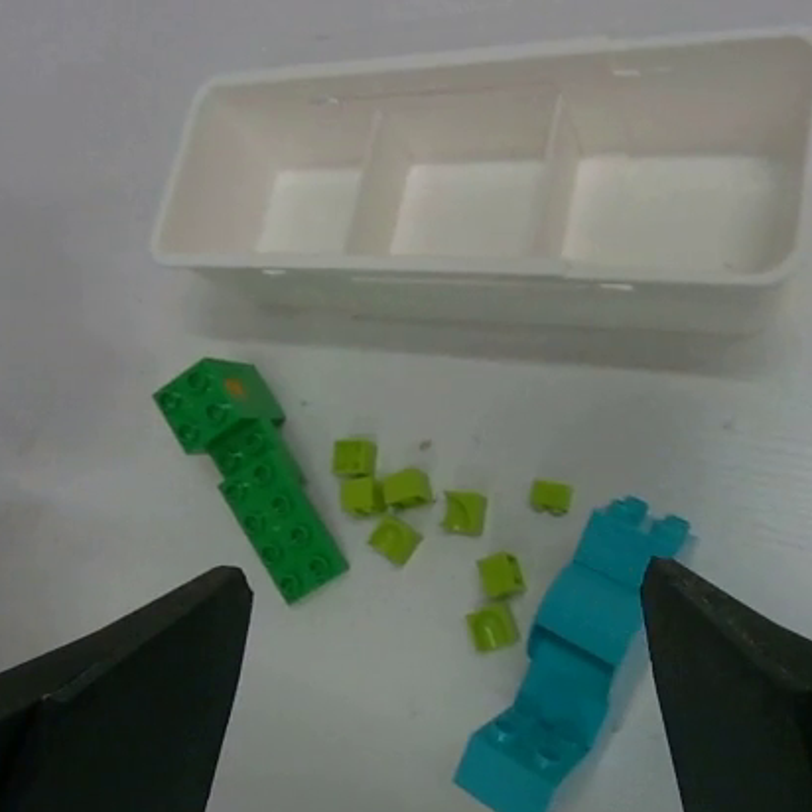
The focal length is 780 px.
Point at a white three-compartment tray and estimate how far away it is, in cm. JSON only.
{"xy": [596, 182], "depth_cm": 34.5}
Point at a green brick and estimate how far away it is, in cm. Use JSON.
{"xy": [215, 395], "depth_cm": 33.5}
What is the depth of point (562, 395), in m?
0.334
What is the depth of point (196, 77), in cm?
45.9
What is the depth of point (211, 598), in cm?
12.9
